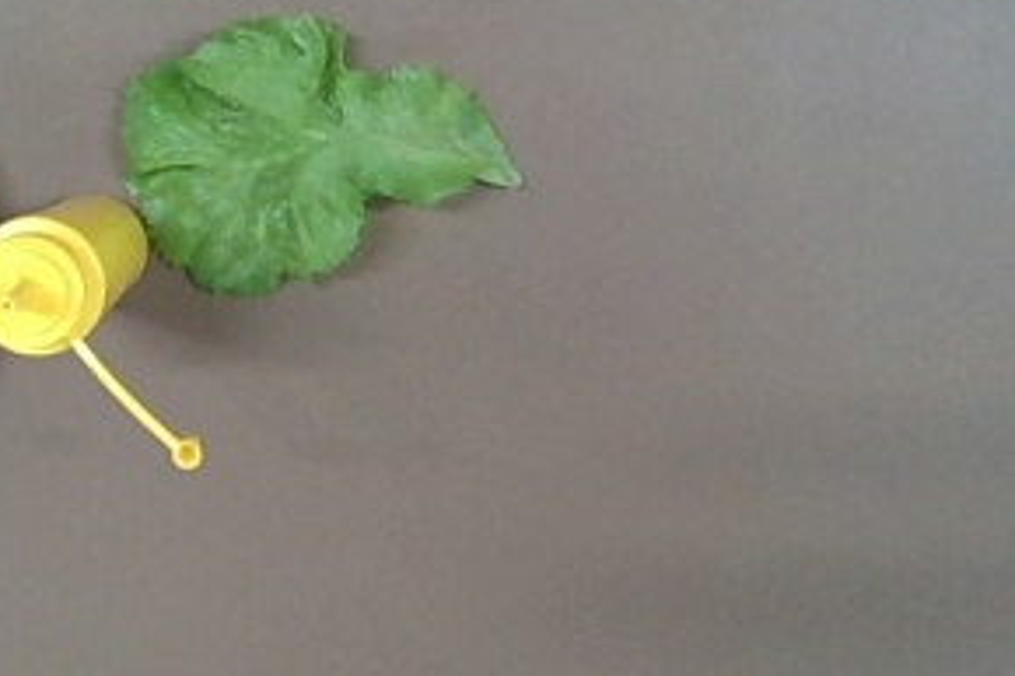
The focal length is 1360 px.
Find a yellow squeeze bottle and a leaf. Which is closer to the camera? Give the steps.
Yellow squeeze bottle: pixel (50, 267), depth: about 45.2 cm
Leaf: pixel (260, 141), depth: about 58.6 cm
Comparison: 45.2 < 58.6
Closer: yellow squeeze bottle
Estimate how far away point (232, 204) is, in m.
0.592
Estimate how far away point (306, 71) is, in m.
0.574
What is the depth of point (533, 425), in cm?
61.9
